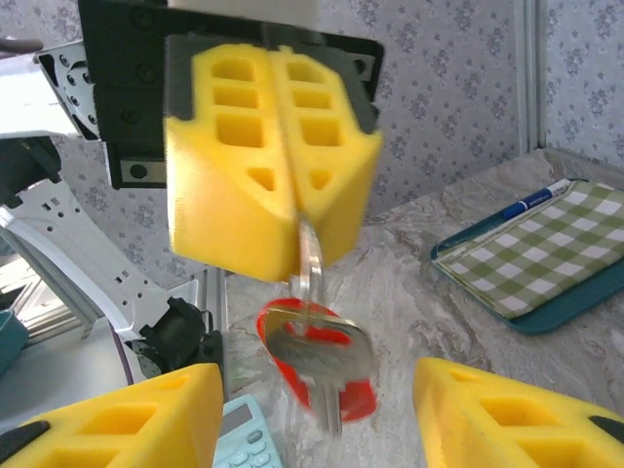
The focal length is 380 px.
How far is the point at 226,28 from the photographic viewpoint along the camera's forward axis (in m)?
0.117

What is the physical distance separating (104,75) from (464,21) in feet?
2.510

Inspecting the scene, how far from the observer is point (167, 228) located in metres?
0.757

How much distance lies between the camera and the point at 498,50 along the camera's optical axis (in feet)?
2.437

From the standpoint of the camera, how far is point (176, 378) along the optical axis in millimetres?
82

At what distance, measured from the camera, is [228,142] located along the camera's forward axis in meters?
0.087

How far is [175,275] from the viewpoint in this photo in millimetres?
809

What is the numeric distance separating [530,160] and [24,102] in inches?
32.29

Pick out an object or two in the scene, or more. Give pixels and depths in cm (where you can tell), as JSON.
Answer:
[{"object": "keys", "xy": [327, 356], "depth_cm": 8.2}, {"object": "keyring", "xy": [309, 255]}]

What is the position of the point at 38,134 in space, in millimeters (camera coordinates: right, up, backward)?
(-209, 77, -287)

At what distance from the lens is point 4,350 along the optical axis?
737mm

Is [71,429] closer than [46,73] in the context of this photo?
Yes

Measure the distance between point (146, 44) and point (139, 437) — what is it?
0.353 feet

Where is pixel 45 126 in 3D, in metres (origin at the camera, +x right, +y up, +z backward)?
(-0.192, 0.078, -0.270)

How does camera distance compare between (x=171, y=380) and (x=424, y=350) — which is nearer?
(x=171, y=380)

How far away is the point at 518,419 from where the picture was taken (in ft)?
0.234

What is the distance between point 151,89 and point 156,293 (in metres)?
0.392

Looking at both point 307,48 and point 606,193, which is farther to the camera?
point 606,193
